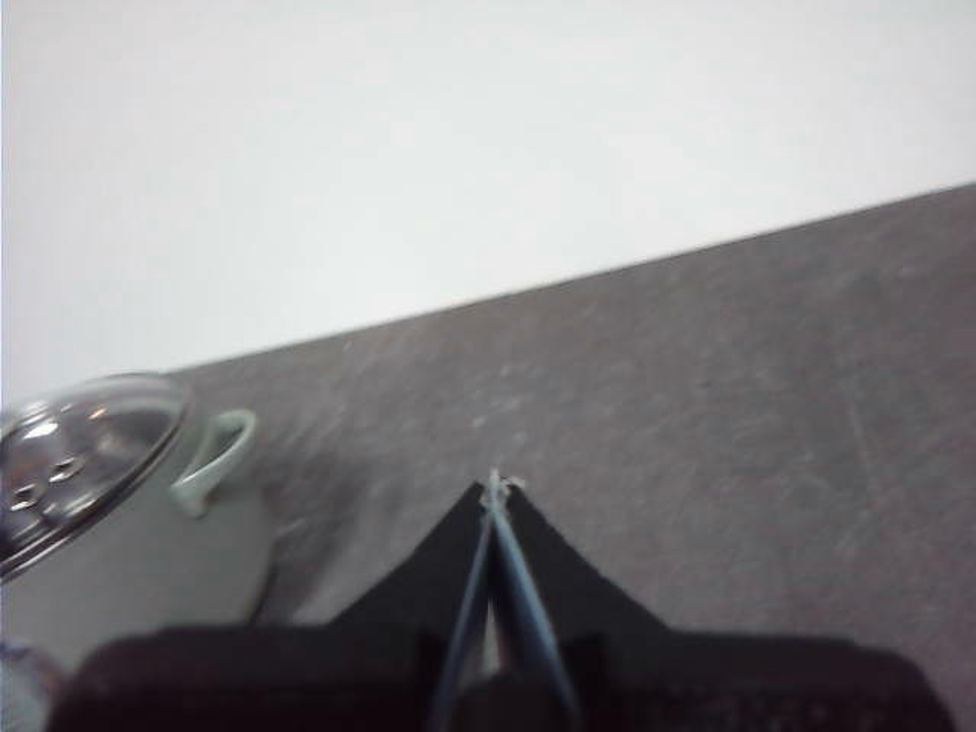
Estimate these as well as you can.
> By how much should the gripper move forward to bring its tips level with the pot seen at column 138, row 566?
~170 millimeters.
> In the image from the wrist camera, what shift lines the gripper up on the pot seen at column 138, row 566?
180 millimeters left / 147 millimeters down.
